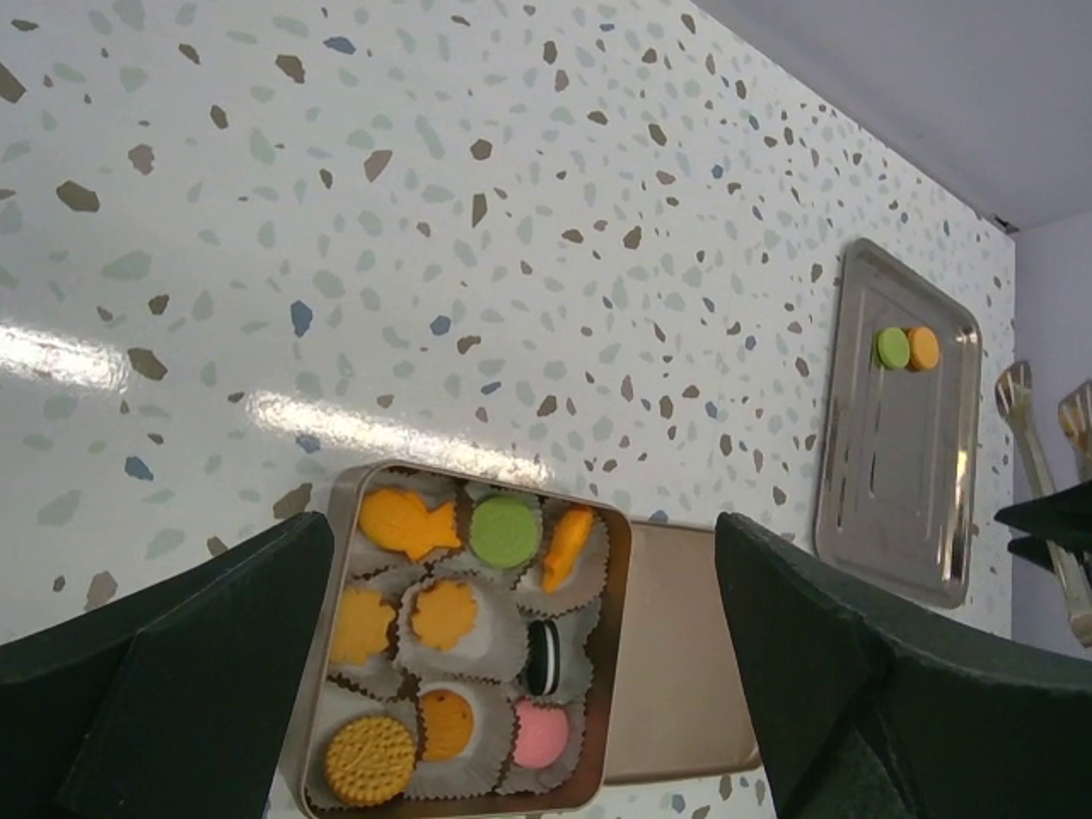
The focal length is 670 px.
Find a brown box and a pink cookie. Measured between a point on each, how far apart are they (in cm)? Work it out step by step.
Brown box: at (669, 717), depth ≈ 50.3 cm
Pink cookie: at (543, 726), depth ≈ 42.3 cm
Offset in the image plane ≈ 9.9 cm
Depth offset = 50.3 − 42.3 = 8.0 cm
Straight-line distance = √(offset in the image plane² + depth offset²) = √(9.9² + 8.0²) = 12.7 cm
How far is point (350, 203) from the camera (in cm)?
41.7
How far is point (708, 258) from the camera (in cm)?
57.8
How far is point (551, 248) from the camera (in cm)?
49.3
